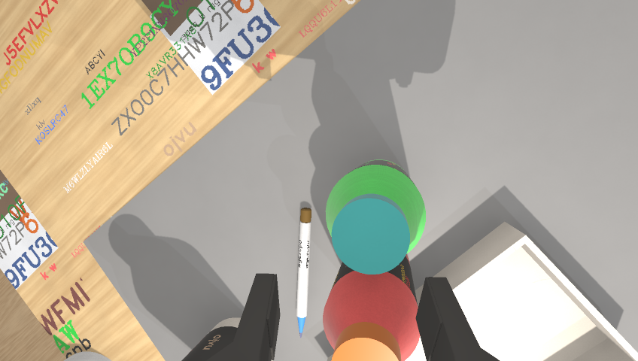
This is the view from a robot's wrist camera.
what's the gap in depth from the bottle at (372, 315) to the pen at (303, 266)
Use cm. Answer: 11.2
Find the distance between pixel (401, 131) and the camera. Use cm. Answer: 25.4
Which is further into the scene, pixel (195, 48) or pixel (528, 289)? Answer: pixel (195, 48)
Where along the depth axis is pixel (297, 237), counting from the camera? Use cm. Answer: 27.9
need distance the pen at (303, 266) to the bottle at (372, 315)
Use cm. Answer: 11.9
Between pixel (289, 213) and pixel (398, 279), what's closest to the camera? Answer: pixel (398, 279)
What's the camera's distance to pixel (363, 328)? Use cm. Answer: 14.9
